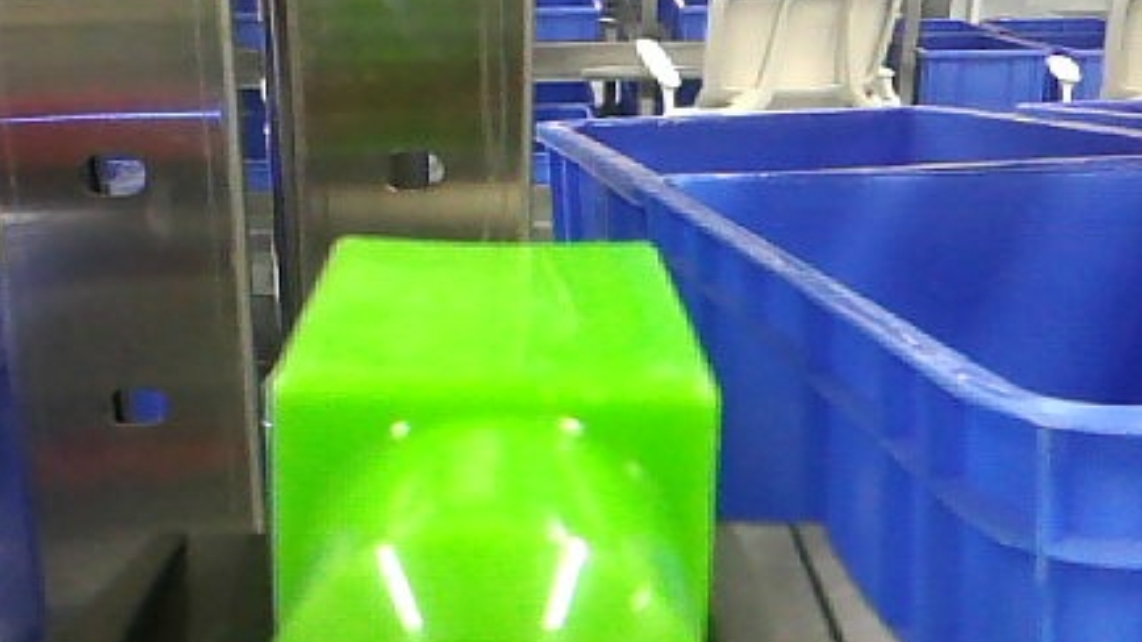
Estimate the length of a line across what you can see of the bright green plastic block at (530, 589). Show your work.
True size ≈ 2.9 cm
Edge pixels: (276, 585), (705, 592)
Size in pixels = √((705 − 276)² + (592 − 585)²) = 429 px
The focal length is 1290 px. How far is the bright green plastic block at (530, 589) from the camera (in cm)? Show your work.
Depth = focal length × true size ÷ size in pixels = 1290 × 2.9 ÷ 429 = 8.7 cm
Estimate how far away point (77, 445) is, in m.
0.263
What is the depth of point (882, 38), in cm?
232.5
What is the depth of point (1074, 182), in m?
0.658
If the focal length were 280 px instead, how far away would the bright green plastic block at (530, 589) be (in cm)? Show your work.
Depth = focal length × true size ÷ size in pixels = 280 × 2.9 ÷ 429 = 1.9 cm
